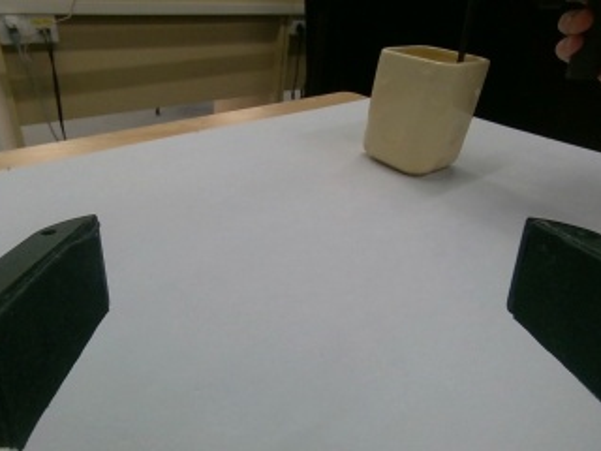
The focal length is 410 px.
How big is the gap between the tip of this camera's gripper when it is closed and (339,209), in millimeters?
246

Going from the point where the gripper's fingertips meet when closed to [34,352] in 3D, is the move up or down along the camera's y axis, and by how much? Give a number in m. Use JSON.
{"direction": "down", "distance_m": 0.019}

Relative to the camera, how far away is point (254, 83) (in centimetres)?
193.6

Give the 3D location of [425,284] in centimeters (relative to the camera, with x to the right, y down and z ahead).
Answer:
(8.3, 4.0, 28.1)

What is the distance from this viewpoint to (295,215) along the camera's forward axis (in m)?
0.339

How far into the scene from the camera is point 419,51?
17.41 inches

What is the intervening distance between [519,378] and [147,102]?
1.672 metres

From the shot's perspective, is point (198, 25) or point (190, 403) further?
point (198, 25)

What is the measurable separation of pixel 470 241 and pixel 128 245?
260 mm

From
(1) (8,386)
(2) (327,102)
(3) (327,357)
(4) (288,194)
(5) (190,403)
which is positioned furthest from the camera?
(2) (327,102)

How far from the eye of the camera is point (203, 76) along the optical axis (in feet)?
5.687

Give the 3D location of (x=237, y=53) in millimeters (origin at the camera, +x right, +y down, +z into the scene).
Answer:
(-282, -764, 1790)

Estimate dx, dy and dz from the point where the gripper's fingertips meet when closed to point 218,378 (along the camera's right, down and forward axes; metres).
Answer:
(-0.040, 0.073, 0.085)

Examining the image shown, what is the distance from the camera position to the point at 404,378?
21.3 centimetres

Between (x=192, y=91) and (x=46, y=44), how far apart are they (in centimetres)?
59.4

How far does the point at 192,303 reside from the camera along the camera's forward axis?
0.780 feet

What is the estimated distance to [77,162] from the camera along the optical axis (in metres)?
0.374

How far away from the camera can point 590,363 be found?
0.262 ft

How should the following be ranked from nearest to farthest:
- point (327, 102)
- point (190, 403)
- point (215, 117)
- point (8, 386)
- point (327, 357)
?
point (8, 386)
point (190, 403)
point (327, 357)
point (215, 117)
point (327, 102)

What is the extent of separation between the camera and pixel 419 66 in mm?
377

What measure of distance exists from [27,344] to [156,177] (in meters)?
0.324

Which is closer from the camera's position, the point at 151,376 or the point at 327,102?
the point at 151,376

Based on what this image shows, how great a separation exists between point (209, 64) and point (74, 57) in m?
0.557

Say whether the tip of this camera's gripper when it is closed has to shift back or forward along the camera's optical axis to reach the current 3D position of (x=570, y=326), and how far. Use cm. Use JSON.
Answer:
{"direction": "back", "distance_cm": 2.8}

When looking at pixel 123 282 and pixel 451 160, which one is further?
pixel 451 160

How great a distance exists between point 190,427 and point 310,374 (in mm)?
64

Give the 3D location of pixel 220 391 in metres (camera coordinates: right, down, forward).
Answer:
(-0.038, 0.079, 0.191)
